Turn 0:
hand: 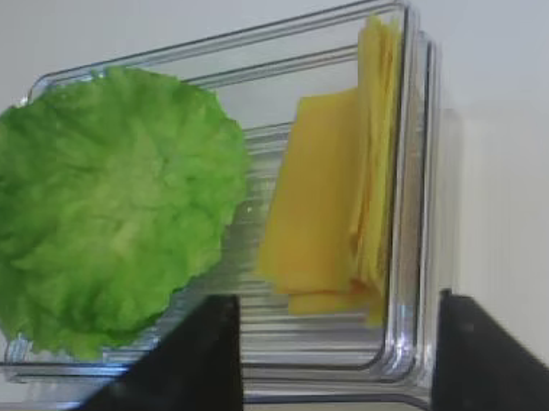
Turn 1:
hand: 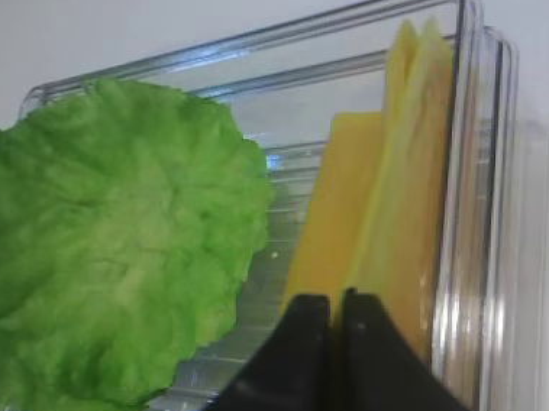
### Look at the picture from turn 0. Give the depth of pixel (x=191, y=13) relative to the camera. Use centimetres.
about 42.6 cm

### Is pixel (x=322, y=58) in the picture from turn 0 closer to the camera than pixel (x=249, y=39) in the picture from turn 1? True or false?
false

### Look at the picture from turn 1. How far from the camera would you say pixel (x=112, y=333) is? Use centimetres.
about 26.5 cm

